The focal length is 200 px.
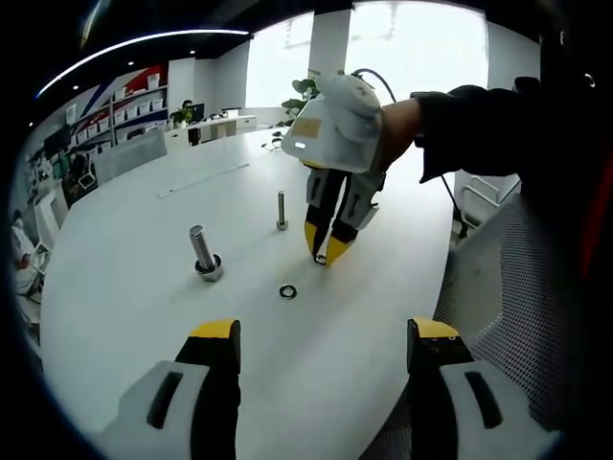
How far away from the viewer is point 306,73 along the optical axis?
8.157 ft

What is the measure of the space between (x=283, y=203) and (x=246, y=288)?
0.13 meters

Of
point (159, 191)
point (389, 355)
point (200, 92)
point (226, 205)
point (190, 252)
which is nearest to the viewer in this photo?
point (389, 355)

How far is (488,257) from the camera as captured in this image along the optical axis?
0.21m

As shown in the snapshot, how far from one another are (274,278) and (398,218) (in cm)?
26.2

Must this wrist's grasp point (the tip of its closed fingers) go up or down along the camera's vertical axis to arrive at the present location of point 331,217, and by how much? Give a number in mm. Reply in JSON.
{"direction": "up", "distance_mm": 79}

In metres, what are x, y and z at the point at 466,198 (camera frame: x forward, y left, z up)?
(1.209, -1.118, 0.268)

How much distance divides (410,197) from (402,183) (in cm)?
9.8

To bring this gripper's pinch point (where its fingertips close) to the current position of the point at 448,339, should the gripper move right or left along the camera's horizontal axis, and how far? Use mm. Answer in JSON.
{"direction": "right", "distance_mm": 61}

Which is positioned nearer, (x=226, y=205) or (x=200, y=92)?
(x=226, y=205)

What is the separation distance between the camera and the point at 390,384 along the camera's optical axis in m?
0.13

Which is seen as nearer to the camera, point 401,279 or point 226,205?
point 401,279

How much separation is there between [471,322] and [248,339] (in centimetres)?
23.7

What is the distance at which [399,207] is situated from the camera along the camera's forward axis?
408mm

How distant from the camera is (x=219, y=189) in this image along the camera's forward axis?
42.3cm

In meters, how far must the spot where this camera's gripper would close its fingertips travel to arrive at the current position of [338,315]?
0.08

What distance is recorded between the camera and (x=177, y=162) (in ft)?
2.07

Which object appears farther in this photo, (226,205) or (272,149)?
(272,149)

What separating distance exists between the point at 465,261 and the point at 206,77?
18.344ft

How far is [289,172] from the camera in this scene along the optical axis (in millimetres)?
535

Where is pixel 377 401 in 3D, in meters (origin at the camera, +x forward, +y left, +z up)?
(0.122, -0.050, -0.139)

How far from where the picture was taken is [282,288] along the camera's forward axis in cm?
21.7

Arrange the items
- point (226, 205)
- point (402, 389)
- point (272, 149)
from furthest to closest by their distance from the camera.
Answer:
1. point (272, 149)
2. point (226, 205)
3. point (402, 389)

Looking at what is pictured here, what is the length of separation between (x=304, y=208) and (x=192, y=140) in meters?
2.83

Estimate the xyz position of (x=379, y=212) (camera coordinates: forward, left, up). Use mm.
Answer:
(381, -120, 43)

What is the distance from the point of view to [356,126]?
0.12 meters

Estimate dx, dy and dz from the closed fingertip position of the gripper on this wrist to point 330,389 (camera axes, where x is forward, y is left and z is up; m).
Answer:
(0.016, -0.007, -0.070)
